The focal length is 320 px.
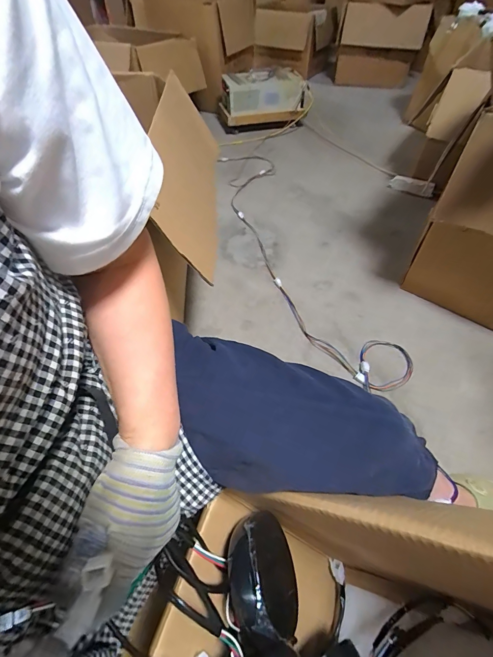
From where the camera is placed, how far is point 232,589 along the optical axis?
0.33 metres

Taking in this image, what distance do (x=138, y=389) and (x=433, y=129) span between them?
5.551 ft

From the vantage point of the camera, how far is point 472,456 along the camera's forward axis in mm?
713

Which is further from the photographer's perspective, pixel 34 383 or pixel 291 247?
pixel 291 247

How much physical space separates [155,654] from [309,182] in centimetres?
157.2

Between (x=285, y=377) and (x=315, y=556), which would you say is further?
(x=315, y=556)

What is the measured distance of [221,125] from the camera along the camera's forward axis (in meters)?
1.85

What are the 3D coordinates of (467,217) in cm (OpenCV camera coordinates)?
(54.2, -27.2, 78.6)

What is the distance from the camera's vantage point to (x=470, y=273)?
83.6cm

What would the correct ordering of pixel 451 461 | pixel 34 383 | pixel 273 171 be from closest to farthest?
pixel 34 383 → pixel 451 461 → pixel 273 171

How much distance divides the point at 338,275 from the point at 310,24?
2.00m

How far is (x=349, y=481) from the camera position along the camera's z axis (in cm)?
32.5

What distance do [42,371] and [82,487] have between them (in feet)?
0.35

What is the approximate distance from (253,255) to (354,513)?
38.00 inches

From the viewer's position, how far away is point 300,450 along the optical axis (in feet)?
1.06

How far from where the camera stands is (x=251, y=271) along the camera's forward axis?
1102 mm

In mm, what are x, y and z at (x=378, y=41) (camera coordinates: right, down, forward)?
(860, -1862, 2079)

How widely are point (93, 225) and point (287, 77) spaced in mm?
1930

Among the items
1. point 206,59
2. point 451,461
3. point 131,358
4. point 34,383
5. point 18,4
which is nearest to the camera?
point 18,4

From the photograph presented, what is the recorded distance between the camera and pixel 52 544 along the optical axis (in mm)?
234

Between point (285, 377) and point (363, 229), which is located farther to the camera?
point (363, 229)

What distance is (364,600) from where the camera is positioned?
50.7 cm

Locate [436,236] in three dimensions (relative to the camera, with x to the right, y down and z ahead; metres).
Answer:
(0.488, -0.237, 0.823)
